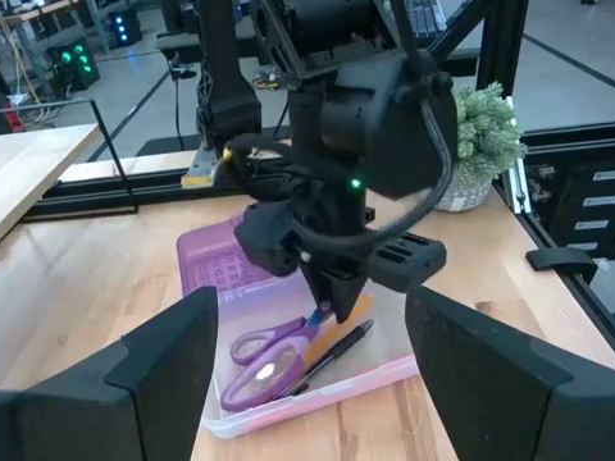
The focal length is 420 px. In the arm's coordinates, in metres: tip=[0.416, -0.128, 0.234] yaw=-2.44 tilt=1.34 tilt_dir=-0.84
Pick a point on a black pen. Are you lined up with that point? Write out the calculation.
Black pen: at (354, 337)
Spot straight below the gripper: below the image
Gap right in the image ≈ 0.034 m
Gap up in the image ≈ 0.183 m
Image right, in the arm's axes = (cos(yaw), sin(yaw)) = (cos(-2.44), sin(-2.44)) = (-0.764, -0.645)
Image up, in the arm's axes = (-sin(yaw), cos(yaw)) = (0.645, -0.764)
Move = gap right · image right + gap up · image up = 0.034 · (-0.764, -0.645) + 0.183 · (0.645, -0.764) = (0.092, -0.162) m
New position = tip + move = (0.416, -0.128) + (0.092, -0.162) = (0.508, -0.290) m
Length of the move = √(0.092² + (-0.162)²) = 0.186 m
Lined up (within 0.02 m)? 0.186 ≥ 0.02, so no
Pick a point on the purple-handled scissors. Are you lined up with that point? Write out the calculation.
Purple-handled scissors: at (268, 350)
Spot straight below the gripper: below the image
Gap right in the image ≈ -0.043 m
Gap up in the image ≈ 0.169 m
Image right, in the arm's axes = (cos(yaw), sin(yaw)) = (cos(-2.44), sin(-2.44)) = (-0.764, -0.645)
Image up, in the arm's axes = (-sin(yaw), cos(yaw)) = (0.645, -0.764)
Move = gap right · image right + gap up · image up = -0.043 · (-0.764, -0.645) + 0.169 · (0.645, -0.764) = (0.142, -0.101) m
New position = tip + move = (0.416, -0.128) + (0.142, -0.101) = (0.558, -0.229) m
Length of the move = √(0.142² + (-0.101)²) = 0.174 m
Lined up (within 0.02 m)? 0.174 ≥ 0.02, so no
